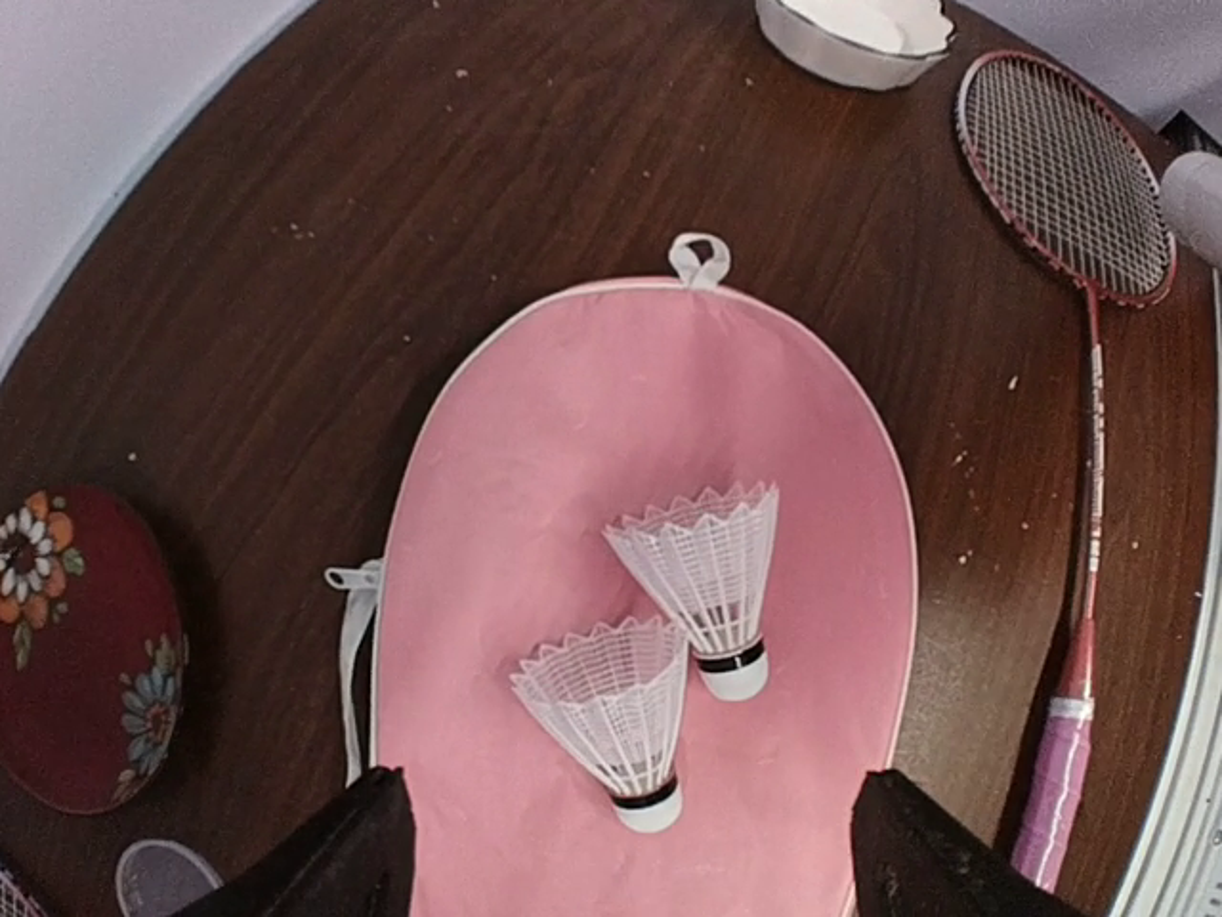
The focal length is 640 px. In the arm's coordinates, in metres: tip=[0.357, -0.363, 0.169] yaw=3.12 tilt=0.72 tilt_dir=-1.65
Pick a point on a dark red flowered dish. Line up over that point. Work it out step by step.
Dark red flowered dish: at (77, 648)
Spot straight below the gripper: (614, 734)
Error right in the image ≈ -0.256 m
Error up in the image ≈ 0.008 m
Image right, in the arm's axes = (cos(yaw), sin(yaw)) = (cos(3.12), sin(3.12)) = (-1.000, 0.022)
Image up, in the arm's axes = (-sin(yaw), cos(yaw)) = (-0.022, -1.000)
Move = error right × image right + error up × image up = -0.256 × (-1.000, 0.022) + 0.008 × (-0.022, -1.000) = (0.256, -0.014) m
Goal = tip + move = (0.357, -0.363) + (0.256, -0.014) = (0.613, -0.377) m
Length of the move = √(0.256² + (-0.014)²) = 0.256 m
Lined up to begin with (within 0.02 m)? 0.256 ≥ 0.02, so no
